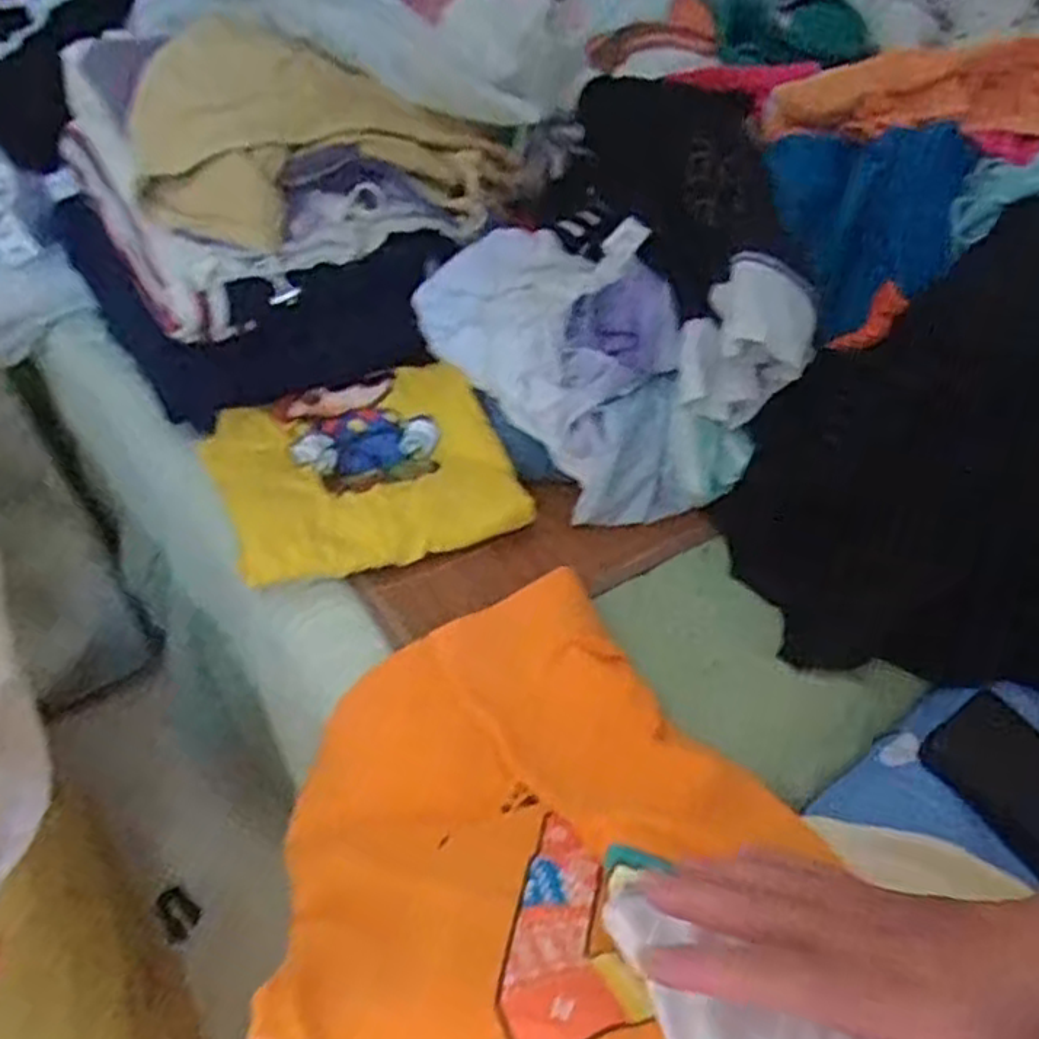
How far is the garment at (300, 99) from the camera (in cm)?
63.9
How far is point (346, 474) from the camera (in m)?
0.66
